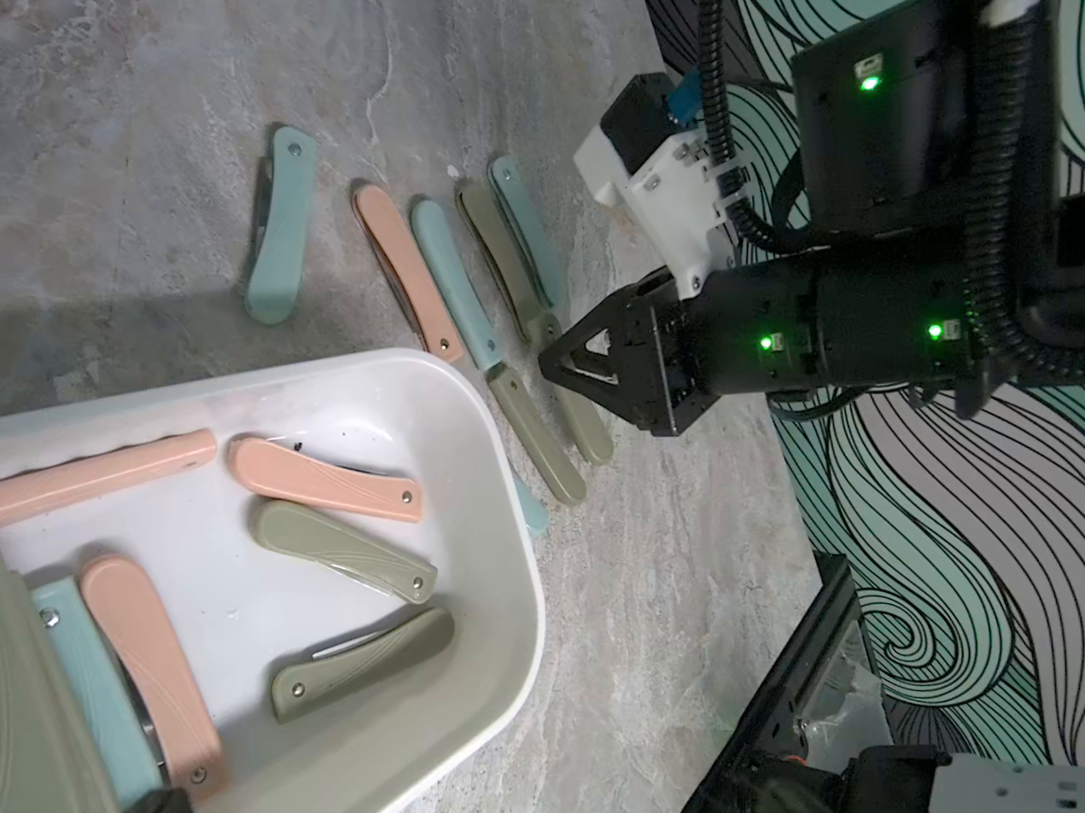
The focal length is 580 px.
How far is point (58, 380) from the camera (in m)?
0.224
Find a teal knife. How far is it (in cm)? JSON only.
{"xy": [436, 243], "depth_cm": 34.3}
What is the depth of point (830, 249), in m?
0.242
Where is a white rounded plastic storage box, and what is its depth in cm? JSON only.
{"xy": [379, 409], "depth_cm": 29.8}
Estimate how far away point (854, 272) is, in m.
0.231
